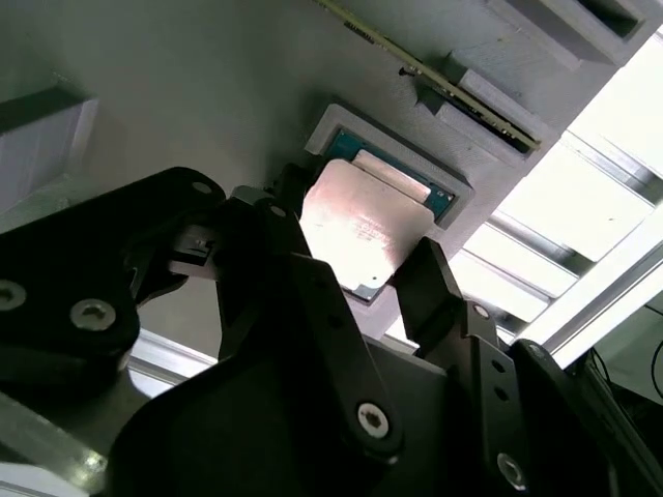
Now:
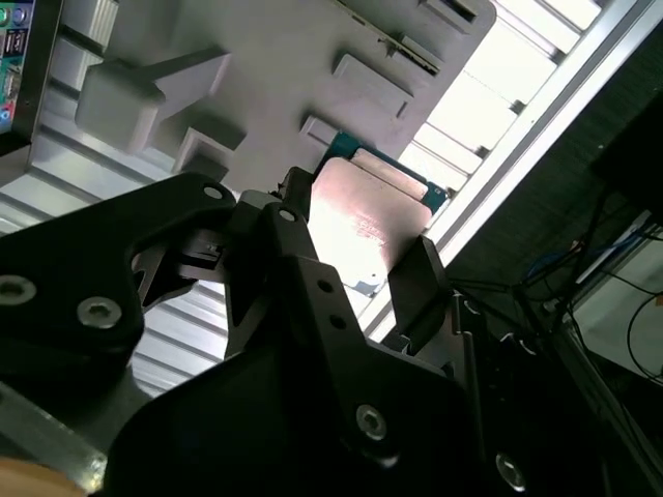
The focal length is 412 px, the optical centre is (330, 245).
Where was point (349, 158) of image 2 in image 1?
moved
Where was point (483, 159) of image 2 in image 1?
[577, 275]
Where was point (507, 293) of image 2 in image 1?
hidden
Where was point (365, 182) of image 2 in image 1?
moved
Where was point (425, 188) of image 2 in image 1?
moved
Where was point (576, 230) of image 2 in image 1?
hidden
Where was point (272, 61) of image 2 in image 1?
[186, 113]
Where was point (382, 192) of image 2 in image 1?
moved
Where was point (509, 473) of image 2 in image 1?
on the gripper
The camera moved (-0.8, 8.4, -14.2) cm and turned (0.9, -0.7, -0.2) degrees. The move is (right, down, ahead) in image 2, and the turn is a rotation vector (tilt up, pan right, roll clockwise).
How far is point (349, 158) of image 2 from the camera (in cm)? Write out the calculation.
Same point in image 1: it moved, so can't triangulate
Depth ≈ 13.9 cm
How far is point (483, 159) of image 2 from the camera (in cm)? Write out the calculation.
Same point in image 1: (577, 275)
Lens distortion: small
Without the rotation = (577, 275) rotated by (-0.9, 0.7, 0.2) degrees = (584, 283)
Parallax in y = 283 − 159 = 124 px
Pixels from centre = 283 − 245 = 38 px
Depth = (focal length × move down − pixels from centre × move ahead) / parallax = (412 × 8.4 − 38 × (-14.2)) / 124 = (3460.8 − (-539.6)) / 124 = 4000.4 / 124 = 32.3 cm
